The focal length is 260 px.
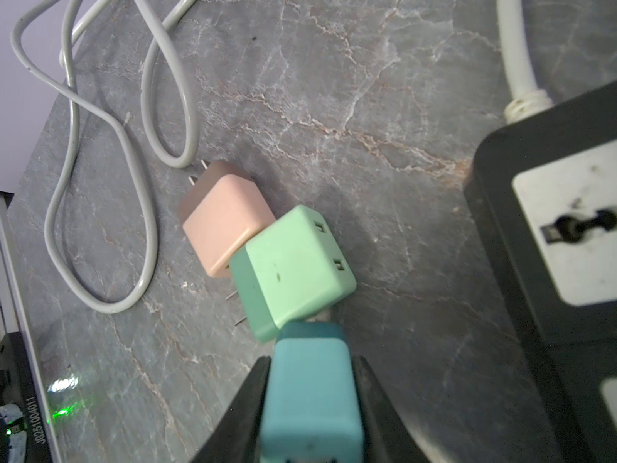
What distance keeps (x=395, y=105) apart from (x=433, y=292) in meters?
0.080

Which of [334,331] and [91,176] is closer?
[334,331]

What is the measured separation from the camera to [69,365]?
234 mm

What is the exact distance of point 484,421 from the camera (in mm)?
96

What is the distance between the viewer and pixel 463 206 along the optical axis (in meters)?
0.104

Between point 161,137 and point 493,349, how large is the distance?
241mm

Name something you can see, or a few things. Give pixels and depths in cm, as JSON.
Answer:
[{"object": "bench", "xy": [335, 101], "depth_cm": 13.6}, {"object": "pink plug", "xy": [223, 220], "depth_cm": 12.8}, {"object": "green plug", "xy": [297, 269], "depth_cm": 10.7}, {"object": "black power strip", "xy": [576, 240], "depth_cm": 6.6}, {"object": "teal plug", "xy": [310, 404], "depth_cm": 6.9}]

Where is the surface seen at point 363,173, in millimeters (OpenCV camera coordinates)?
(27, -26, 125)

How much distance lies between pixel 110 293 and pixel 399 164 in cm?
23.8

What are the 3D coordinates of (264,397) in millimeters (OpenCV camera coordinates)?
(-13, 46, 78)

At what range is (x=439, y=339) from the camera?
104 mm

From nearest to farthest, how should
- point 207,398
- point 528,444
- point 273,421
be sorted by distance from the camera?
point 273,421 → point 528,444 → point 207,398

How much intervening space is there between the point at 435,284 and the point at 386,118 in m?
0.074

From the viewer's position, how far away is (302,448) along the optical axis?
2.51 inches

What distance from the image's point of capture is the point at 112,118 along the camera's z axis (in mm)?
235

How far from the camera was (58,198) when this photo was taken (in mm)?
267

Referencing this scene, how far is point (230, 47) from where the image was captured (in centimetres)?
17.9

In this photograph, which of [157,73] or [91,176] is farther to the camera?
[91,176]
